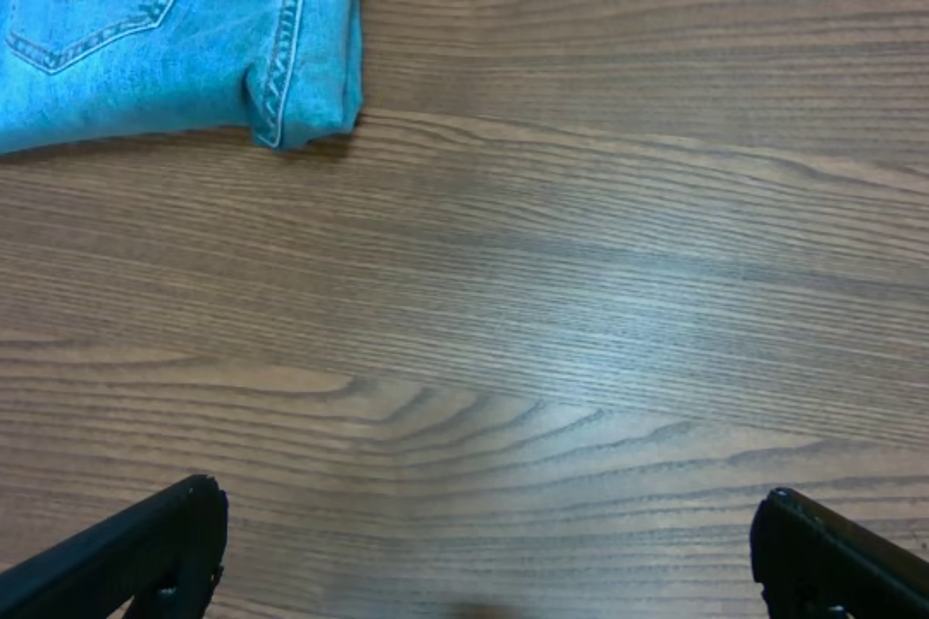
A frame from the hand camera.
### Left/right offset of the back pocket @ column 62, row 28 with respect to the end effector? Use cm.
It comes to 22.5 cm to the left.

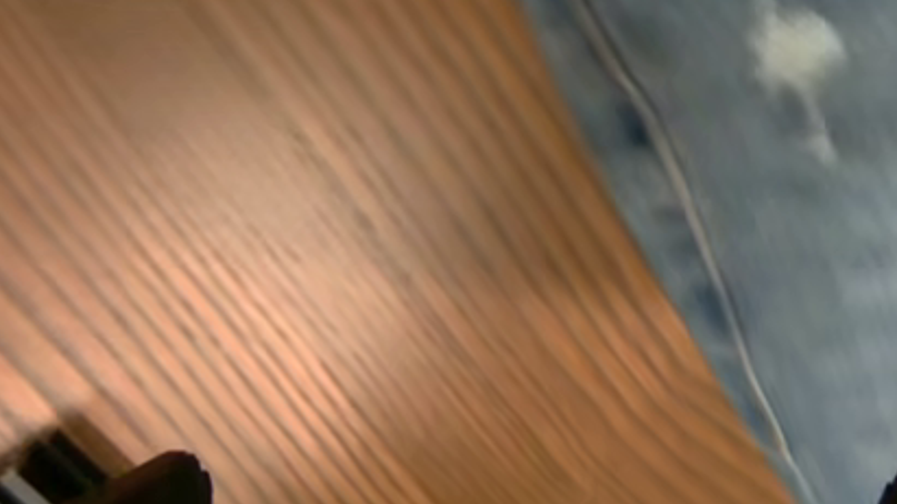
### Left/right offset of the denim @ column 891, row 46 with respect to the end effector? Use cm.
It comes to 8.2 cm to the right.

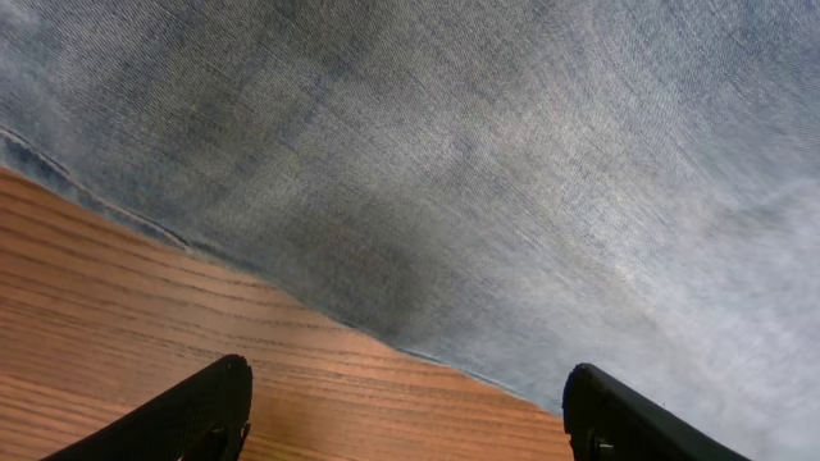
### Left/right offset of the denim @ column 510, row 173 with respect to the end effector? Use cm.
It comes to 3.7 cm to the right.

